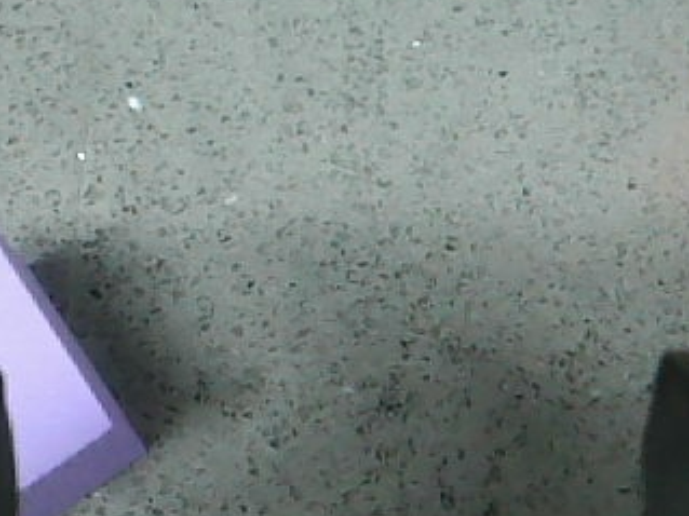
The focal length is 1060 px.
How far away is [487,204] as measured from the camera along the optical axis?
29.8 cm

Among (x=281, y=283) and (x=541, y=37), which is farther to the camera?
(x=541, y=37)

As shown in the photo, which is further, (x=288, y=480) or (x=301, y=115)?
(x=301, y=115)

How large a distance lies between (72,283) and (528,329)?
0.122m

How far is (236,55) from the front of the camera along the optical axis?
0.999 ft

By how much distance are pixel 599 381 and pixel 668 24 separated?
11.0cm

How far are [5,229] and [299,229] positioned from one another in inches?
3.11

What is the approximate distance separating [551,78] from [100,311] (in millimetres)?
144

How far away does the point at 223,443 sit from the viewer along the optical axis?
10.92 inches

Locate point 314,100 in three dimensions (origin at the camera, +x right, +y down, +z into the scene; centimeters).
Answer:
(-0.9, -4.5, 30.3)

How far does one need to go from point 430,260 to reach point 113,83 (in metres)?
0.103

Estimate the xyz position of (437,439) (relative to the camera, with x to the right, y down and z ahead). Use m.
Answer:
(0.024, 0.046, 0.281)

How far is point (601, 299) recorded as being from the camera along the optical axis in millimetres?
294

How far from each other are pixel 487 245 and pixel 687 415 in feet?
0.623

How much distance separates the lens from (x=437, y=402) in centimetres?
28.4

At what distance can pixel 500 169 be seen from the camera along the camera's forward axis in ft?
0.988

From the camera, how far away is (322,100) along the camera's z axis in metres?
0.303

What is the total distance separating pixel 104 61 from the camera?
0.301 metres

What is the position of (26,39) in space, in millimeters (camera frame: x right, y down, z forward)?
(-91, -63, 301)

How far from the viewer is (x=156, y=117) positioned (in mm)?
298
